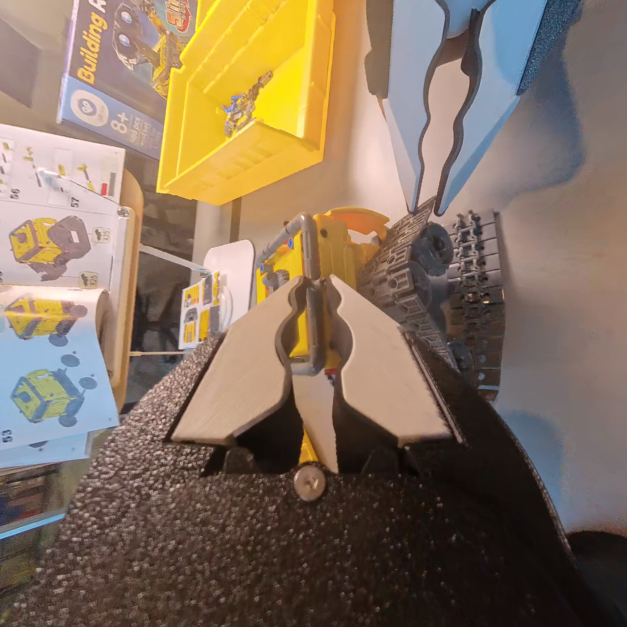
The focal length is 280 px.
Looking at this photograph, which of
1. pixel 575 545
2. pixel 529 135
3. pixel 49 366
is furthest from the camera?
pixel 49 366

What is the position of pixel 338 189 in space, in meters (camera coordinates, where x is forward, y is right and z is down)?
(0.317, 0.030, -0.145)

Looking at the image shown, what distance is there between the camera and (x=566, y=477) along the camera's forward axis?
6.70 inches

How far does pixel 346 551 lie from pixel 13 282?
41.4cm

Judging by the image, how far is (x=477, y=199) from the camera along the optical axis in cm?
21.5

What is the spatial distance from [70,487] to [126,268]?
535.9 cm

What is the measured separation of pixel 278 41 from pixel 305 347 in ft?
1.508

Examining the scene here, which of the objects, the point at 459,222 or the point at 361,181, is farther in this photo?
the point at 361,181

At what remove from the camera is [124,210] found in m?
0.333

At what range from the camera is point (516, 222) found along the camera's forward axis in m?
0.196

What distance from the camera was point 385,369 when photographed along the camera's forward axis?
3.23 inches

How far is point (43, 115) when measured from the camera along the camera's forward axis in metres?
1.317

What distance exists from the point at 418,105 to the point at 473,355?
15.2cm

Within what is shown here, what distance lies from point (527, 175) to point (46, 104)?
2022 mm

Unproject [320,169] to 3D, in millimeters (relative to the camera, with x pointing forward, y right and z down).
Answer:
(341, 9, -180)

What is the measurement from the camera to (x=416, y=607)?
0.040 m

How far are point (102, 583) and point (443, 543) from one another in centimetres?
5.2

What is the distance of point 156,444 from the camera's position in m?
0.063

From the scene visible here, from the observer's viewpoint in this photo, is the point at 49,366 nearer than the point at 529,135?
No

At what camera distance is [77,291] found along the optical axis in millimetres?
300

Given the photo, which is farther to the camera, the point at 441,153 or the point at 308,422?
the point at 308,422

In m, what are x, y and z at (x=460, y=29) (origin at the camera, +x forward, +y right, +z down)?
(0.143, 0.079, -0.153)

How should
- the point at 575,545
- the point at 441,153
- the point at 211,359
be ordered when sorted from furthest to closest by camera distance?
the point at 441,153
the point at 575,545
the point at 211,359
